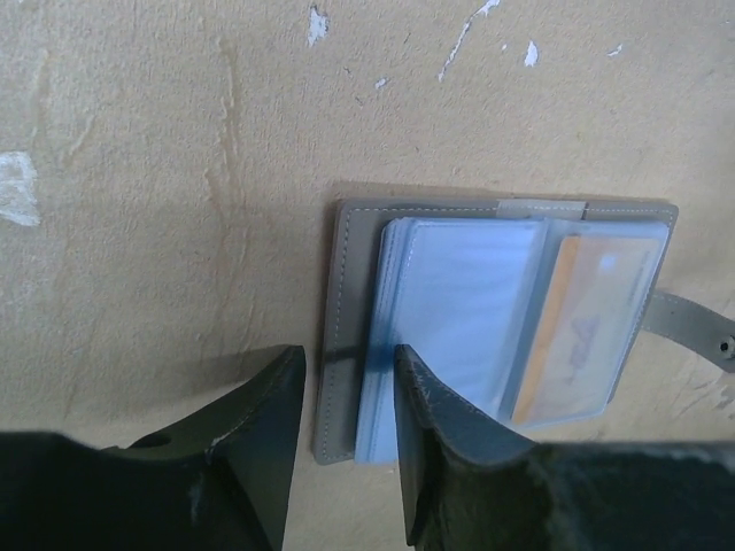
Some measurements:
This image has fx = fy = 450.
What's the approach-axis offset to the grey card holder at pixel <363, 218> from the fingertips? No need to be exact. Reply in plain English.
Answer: The along-axis distance from the fingertips to the grey card holder at pixel <363, 218> works out to 0.03m.
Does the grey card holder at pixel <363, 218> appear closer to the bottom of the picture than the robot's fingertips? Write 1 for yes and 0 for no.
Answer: 0.
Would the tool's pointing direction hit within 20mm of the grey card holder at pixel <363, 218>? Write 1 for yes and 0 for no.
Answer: 0
